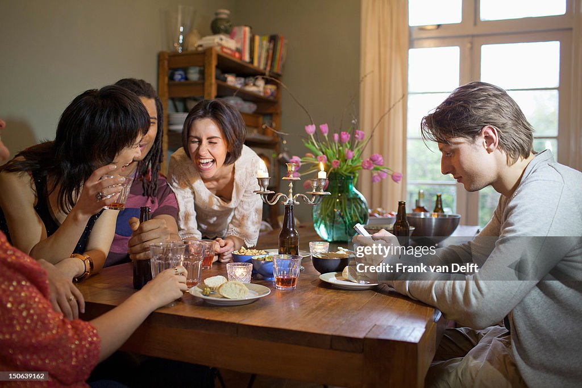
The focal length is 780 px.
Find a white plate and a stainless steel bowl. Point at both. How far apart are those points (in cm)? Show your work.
White plate: at (227, 301), depth ≈ 201.5 cm
Stainless steel bowl: at (432, 225), depth ≈ 322.6 cm
Difference across the image ≈ 76.6 cm
Depth difference = 322.6 - 201.5 = 121.1 cm
Total distance = √(difference across the image² + depth difference²) = √(76.6² + 121.1²) = 143.3 cm
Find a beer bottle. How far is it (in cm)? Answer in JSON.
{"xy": [142, 264], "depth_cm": 217.7}
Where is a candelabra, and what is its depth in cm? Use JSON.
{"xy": [290, 196], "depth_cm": 247.5}
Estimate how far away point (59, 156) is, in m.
2.447
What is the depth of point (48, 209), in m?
2.477
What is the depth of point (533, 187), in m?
2.073
